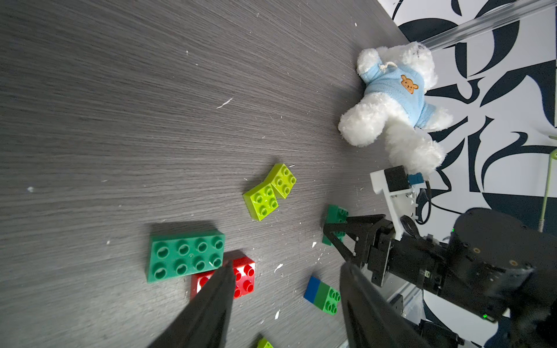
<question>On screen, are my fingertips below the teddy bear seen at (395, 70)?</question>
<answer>Yes.</answer>
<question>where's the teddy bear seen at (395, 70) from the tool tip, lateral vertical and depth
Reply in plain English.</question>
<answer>8.6 inches to the right, 3.0 inches up and 14.0 inches forward in the gripper frame.</answer>
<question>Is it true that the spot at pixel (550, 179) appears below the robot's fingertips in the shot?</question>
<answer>No.</answer>
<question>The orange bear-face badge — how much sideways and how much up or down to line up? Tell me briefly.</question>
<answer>Jog 9.4 inches to the right and 2.2 inches up.</answer>
